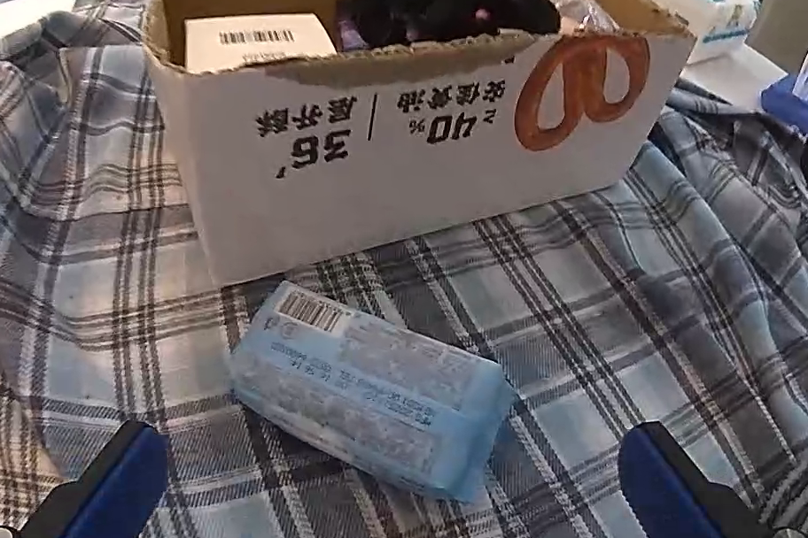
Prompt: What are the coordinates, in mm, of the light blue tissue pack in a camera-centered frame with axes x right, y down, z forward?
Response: -7, 33, 149

